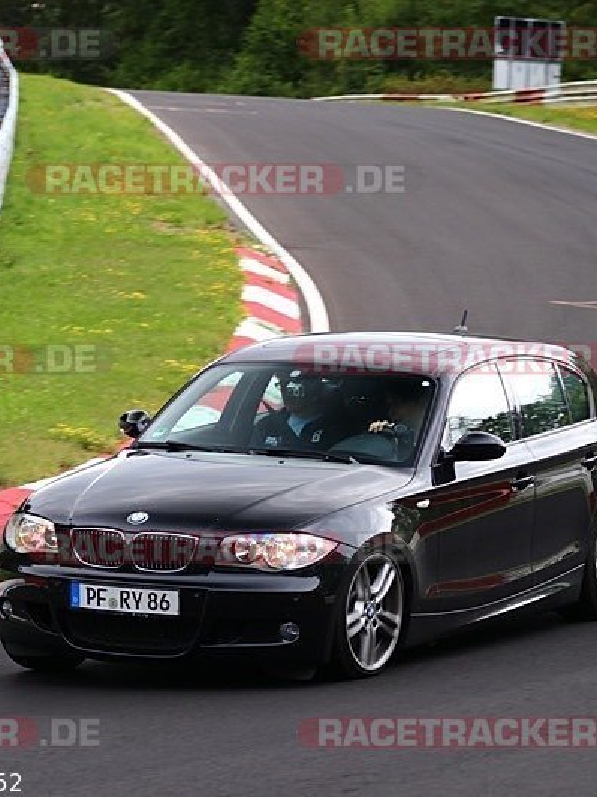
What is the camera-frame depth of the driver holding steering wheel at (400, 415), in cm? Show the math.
Edges: (429, 381), (395, 457)
True size across the view ≈ 38.9 cm
Size in the image = √((429 − 395)² + (457 − 381)²) = 83 px
Focal length ≈ 3690 px
Distance = focal length × true size ÷ size in the image = 3690 × 38.9 ÷ 83 = 1729.4 cm
